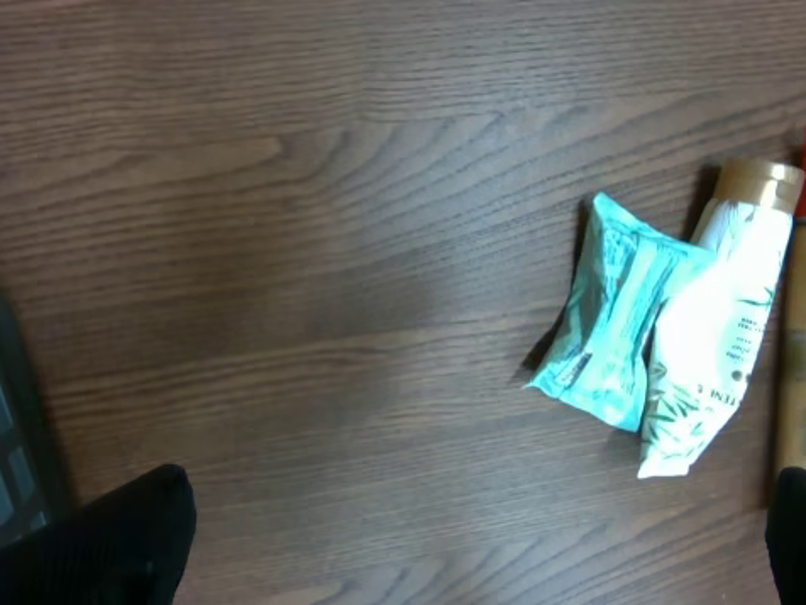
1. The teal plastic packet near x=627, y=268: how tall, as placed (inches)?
1.6in
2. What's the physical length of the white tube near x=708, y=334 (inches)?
8.0in
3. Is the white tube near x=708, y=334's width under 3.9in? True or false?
true
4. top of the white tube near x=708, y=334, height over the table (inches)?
1.8in
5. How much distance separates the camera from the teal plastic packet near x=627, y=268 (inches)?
12.8in
